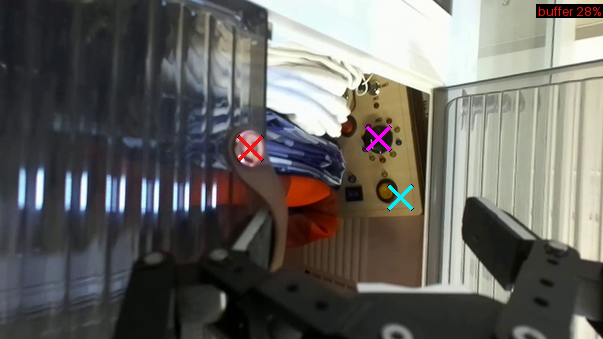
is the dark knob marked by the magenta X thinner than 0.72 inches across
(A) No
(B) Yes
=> (A) No
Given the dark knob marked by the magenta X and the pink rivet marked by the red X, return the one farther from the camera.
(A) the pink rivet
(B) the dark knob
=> (B) the dark knob
